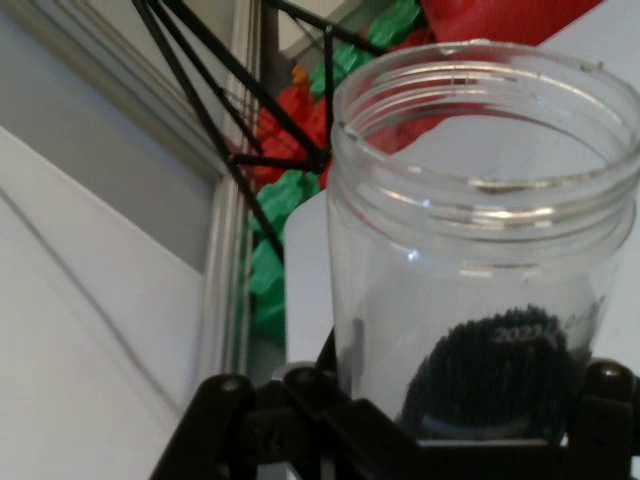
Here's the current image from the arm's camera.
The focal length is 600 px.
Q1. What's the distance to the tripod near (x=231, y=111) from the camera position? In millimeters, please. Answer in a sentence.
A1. Looking through the camera, the tripod near (x=231, y=111) is about 1115 millimeters away.

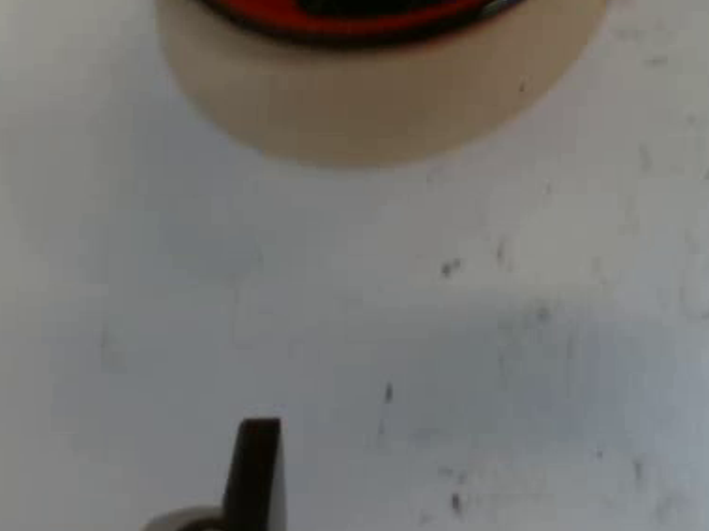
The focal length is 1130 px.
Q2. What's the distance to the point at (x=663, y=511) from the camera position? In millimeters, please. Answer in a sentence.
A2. Looking through the camera, the point at (x=663, y=511) is about 304 millimeters away.

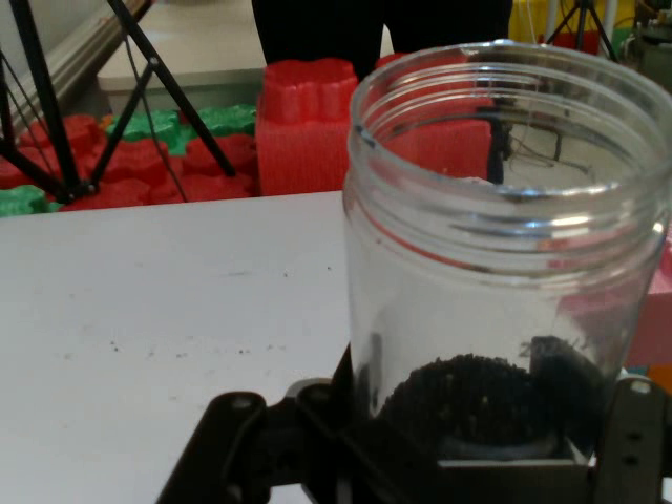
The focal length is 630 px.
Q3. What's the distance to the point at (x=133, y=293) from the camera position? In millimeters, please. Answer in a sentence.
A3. Looking through the camera, the point at (x=133, y=293) is about 608 millimeters away.

